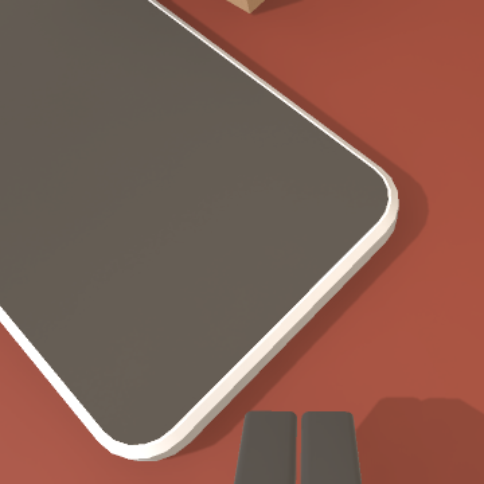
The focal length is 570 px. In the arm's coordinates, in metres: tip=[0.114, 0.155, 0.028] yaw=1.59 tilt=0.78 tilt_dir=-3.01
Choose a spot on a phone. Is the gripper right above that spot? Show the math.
Phone: pixel (124, 200)
Going straight down, the gripper lands at: (306, 467)
Offset right in the picture ≈ -0.036 m
Offset up in the picture ≈ 0.048 m
Picture right, in the arm's axes = (cos(yaw), sin(yaw)) = (cos(1.59), sin(1.59)) = (-0.019, 1.000)
Picture up, in the arm's axes = (-sin(yaw), cos(yaw)) = (-1.000, -0.019)
Move = offset right × picture right + offset up × picture up = -0.036 × (-0.019, 1.000) + 0.048 × (-1.000, -0.019) = (-0.047, -0.037) m
Target = tip + move = (0.114, 0.155) + (-0.047, -0.037) = (0.067, 0.118) m
Distance to move = √((-0.047)² + (-0.037)²) = 0.060 m
Lined up (within 0.02 m)? 0.060 ≥ 0.02, so no
